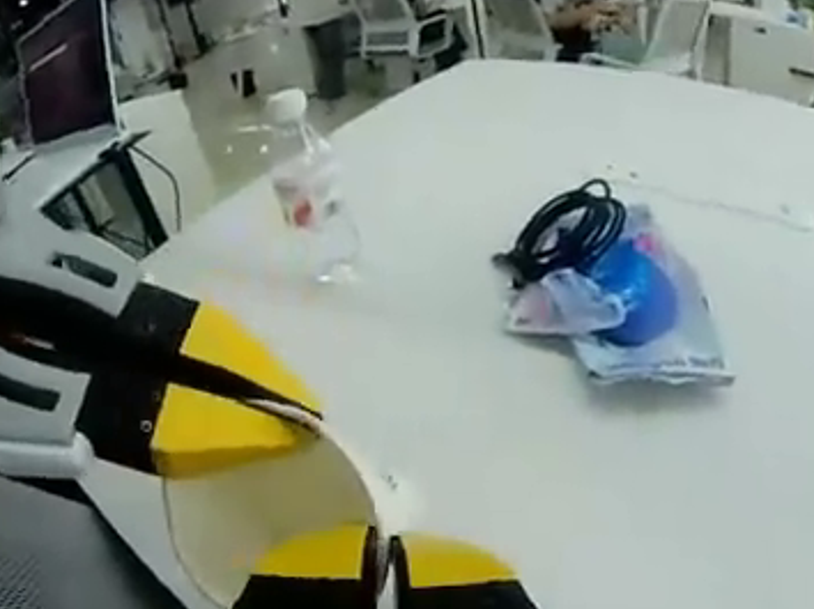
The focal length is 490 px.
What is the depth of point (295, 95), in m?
0.364
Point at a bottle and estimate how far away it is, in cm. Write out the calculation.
Position in the image: (306, 178)
Endpoints: (277, 195), (339, 177)
Apparent size = sqrt((339 - 277)**2 + (195 - 177)**2) = 65 px
Actual size ~ 5.5 cm
Distance from the camera = focal length * actual size / apparent size = 490 * 5.5 / 65 = 41.5 cm
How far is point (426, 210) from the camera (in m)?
0.526
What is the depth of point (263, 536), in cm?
14.3
